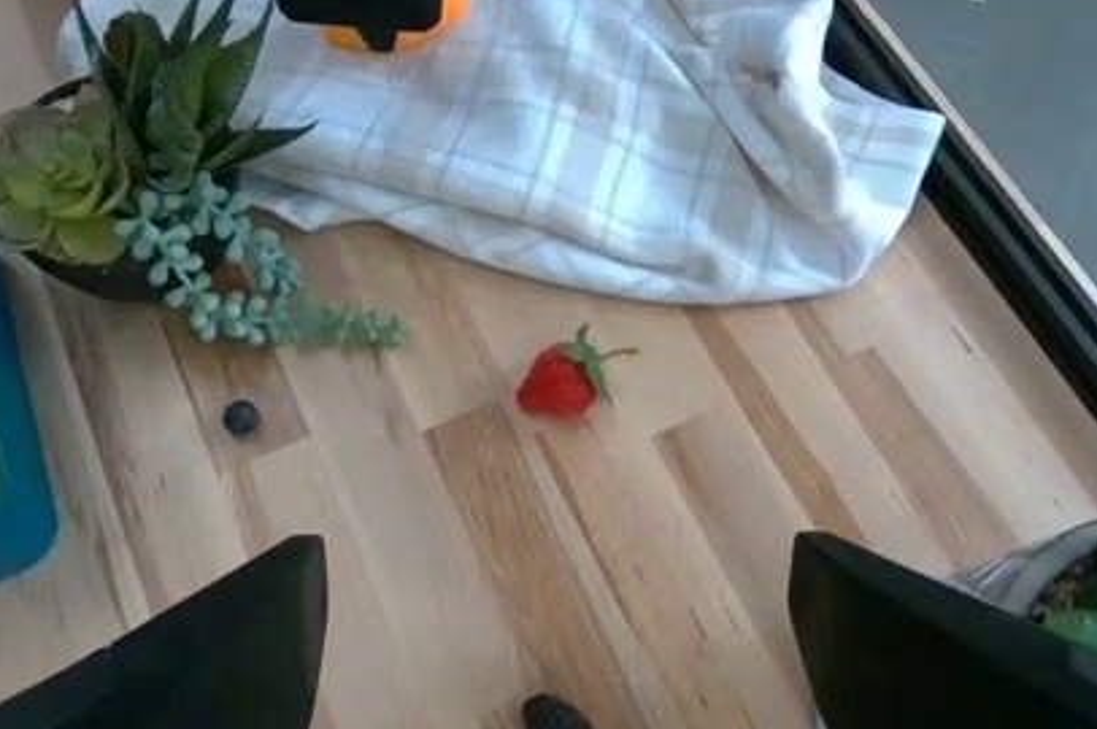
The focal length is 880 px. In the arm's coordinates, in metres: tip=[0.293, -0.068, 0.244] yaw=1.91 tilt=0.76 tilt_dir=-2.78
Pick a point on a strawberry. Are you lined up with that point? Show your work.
Strawberry: at (555, 379)
Going straight down, the gripper lands at: (529, 721)
Gap right in the image ~ 0.012 m
Gap up in the image ~ 0.137 m
Image right, in the arm's axes = (cos(yaw), sin(yaw)) = (cos(1.91), sin(1.91)) = (-0.333, 0.943)
Image up, in the arm's axes = (-sin(yaw), cos(yaw)) = (-0.943, -0.333)
Move = gap right * image right + gap up * image up = 0.012 * (-0.333, 0.943) + 0.137 * (-0.943, -0.333) = (-0.133, -0.034) m
Target = tip + move = (0.293, -0.068) + (-0.133, -0.034) = (0.160, -0.102) m
Length of the move = sqrt((-0.133)**2 + (-0.034)**2) = 0.137 m
Lined up (within 0.02 m)? 0.137 >= 0.02, so no
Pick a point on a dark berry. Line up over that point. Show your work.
Dark berry: at (552, 727)
Going straight down, the gripper lands at: (529, 721)
Gap right in the image ~ 0.008 m
Gap up in the image ~ -0.003 m
Image right, in the arm's axes = (cos(yaw), sin(yaw)) = (cos(1.91), sin(1.91)) = (-0.333, 0.943)
Image up, in the arm's axes = (-sin(yaw), cos(yaw)) = (-0.943, -0.333)
Move = gap right * image right + gap up * image up = 0.008 * (-0.333, 0.943) + (-0.003) * (-0.943, -0.333) = (0.000, 0.009) m
Target = tip + move = (0.293, -0.068) + (0.000, 0.009) = (0.293, -0.059) m
Length of the move = sqrt(0.000**2 + 0.009**2) = 0.009 m
Lined up before moving (within 0.02 m)? 0.009 < 0.02, so yes
